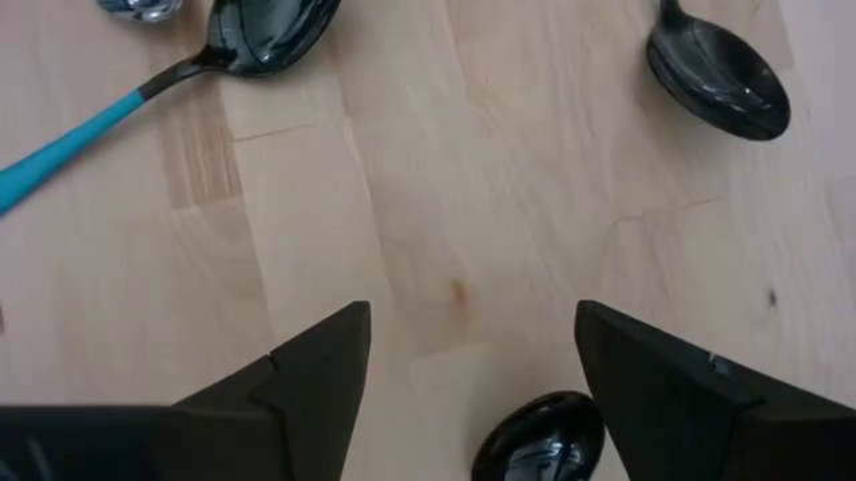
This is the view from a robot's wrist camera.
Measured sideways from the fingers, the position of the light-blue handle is 15.9 cm left.
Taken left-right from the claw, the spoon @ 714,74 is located 9.1 cm right.
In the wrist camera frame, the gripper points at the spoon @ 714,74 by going up.
